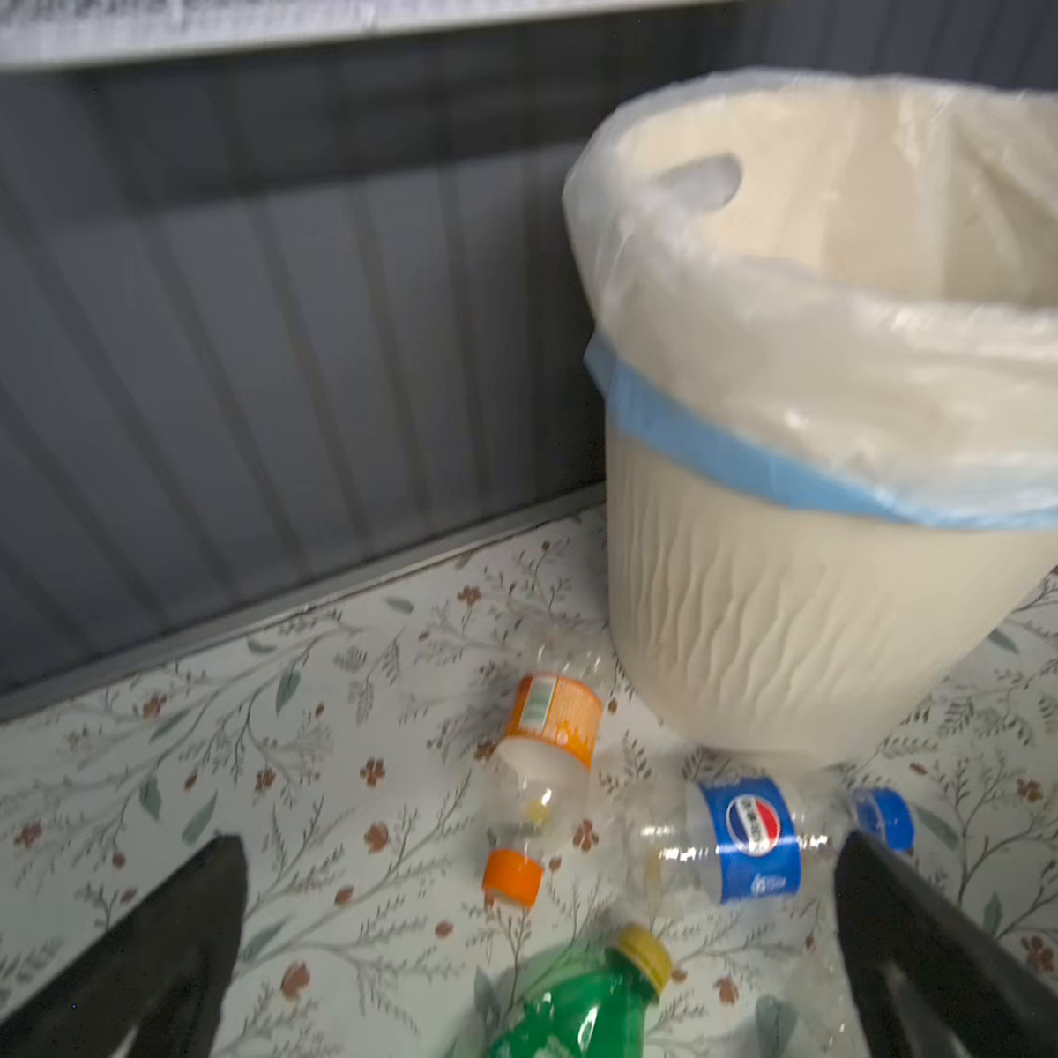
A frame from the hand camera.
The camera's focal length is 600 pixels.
the orange-label bottle at x=556, y=707 span across: 2.0 in
nearest pick (the orange-label bottle at x=556, y=707, the green bottle at x=585, y=1019): The green bottle
the orange cap at x=515, y=872 depth from viewpoint: 12.1 in
